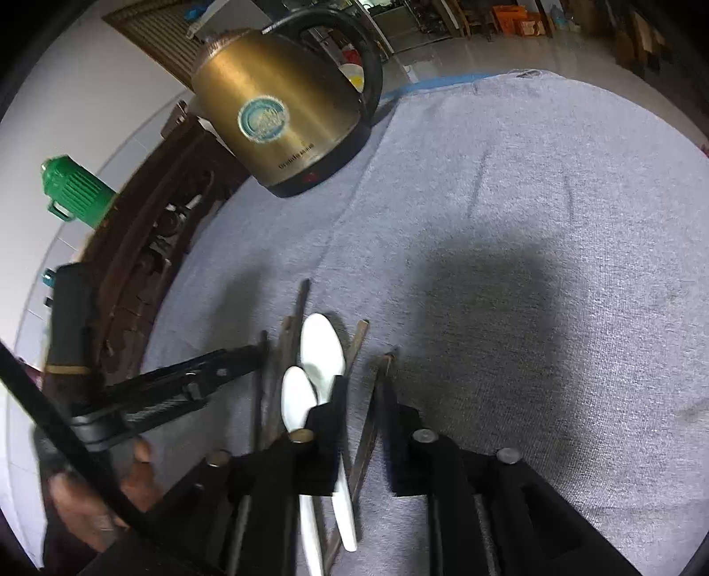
Is it the case that the point at (505,297) lies farther from the camera than the point at (333,189)? Answer: no
Could you figure out which of the point at (340,96) and the point at (135,300) is farther away? Answer: point at (135,300)
What distance separates the point at (553,427) from the camera, in cm? Round it. Answer: 9
Between the point at (135,300) and the point at (383,187), how far is it, in cm? Round it. Answer: 49
Can you tell if the point at (383,187) is more than 9.7 cm away from the camera? Answer: yes
Tell me the distance from the camera to the point at (171,302). (in cm) Round it. Answer: 39
I'm wondering how far the point at (553,427) is from the point at (333,189). (in cm) Round it. Answer: 26
Measure the straight-line distance from the point at (505,297) to the point at (171,302). (in cm) Round it. Answer: 47
